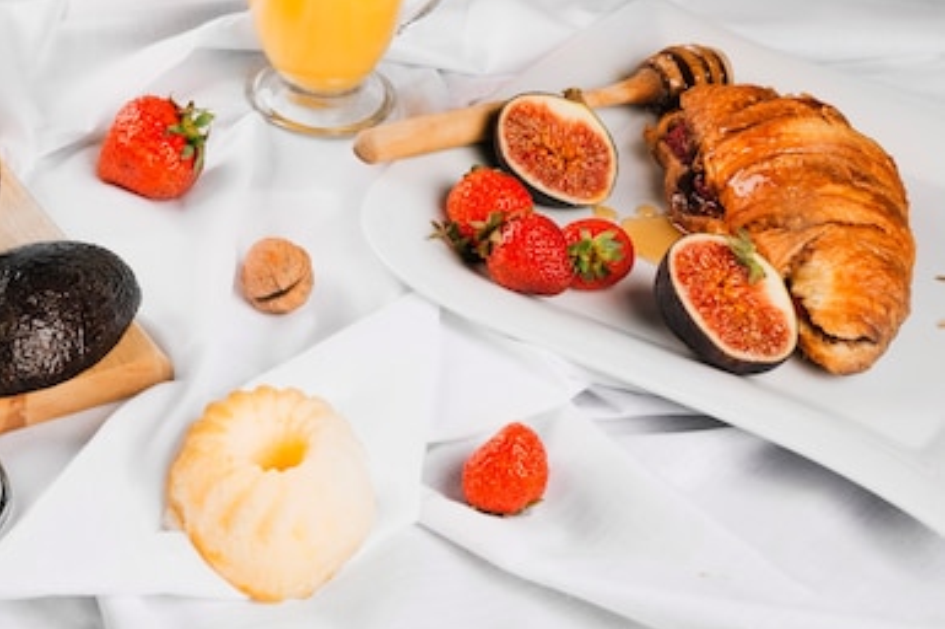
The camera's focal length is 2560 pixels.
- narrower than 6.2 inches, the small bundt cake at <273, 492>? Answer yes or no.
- yes
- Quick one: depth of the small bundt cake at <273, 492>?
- 87.1 centimetres.
